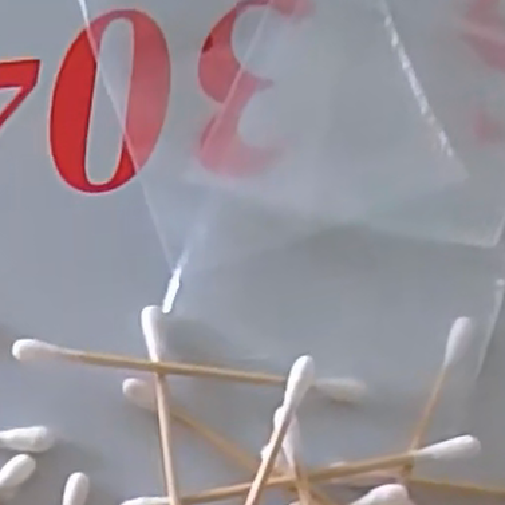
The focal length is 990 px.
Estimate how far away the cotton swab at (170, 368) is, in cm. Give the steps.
Edge pixels: (11, 348), (369, 393)
Real span ~ 7.3 cm
Span in the image = sqrt((369 - 11)**2 + (393 - 348)**2) = 361 px
Distance = focal length * real span / span in the image = 990 * 7.3 / 361 = 20.0 cm
